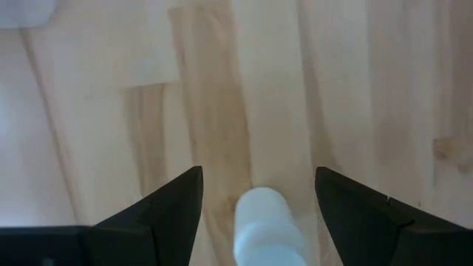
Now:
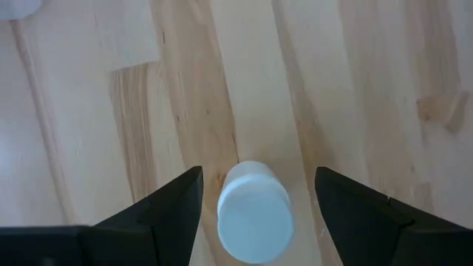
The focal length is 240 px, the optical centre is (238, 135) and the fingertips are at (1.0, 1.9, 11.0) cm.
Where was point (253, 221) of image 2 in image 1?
out of view
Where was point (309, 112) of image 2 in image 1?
[325, 145]
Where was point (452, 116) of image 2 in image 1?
[468, 157]
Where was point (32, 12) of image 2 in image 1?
[45, 19]
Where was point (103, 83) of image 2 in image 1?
[117, 100]
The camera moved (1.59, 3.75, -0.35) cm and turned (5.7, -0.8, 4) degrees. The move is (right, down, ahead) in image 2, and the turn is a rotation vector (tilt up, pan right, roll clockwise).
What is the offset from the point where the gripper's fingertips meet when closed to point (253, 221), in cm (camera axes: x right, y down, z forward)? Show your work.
In image 1: out of view, so can't triangulate
Depth: about 11.8 cm
Right of the camera = (x - centre x) * depth / focal length = (253 - 238) * 11.8 / 240 = 0.7 cm
Down from the camera = (y - centre y) * depth / focal length = (221 - 135) * 11.8 / 240 = 4.2 cm
Offset = (right, down, depth) - fingertips = (0.7, 4.2, 11.8) - (1.0, 1.9, 11.0) = (-0.3, 2.3, 0.8) cm
If I closed now, would that point be between the fingertips? no
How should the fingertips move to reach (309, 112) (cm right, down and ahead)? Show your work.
In image 1: (325, 145)
Lens distortion: small
Without the rotation = (325, 145) rotated by (-5.7, 0.8, -4) degrees = (331, 163)
Shift in y = 163 - 112 = 51 px
Pixels from centre = 163 - 135 = 28 px
Depth = (focal length * move down - pixels from centre * move ahead) / shift = (240 * 3.75 - 28 * (-0.35)) / 51 = (900 - (-9.8)) / 51 = 909.8 / 51 = 17.8 cm
Right of the camera = (x - centre x) * depth / focal length = (309 - 238) * 17.8 / 240 = 5.3 cm
Down from the camera = (y - centre y) * depth / focal length = (112 - 135) * 17.8 / 240 = -1.7 cm
Offset = (right, down, depth) - fingertips = (5.3, -1.7, 17.8) - (1.0, 1.9, 11.0) = (4.3, -3.6, 6.8) cm
If I closed now, would that point be between the fingertips? no
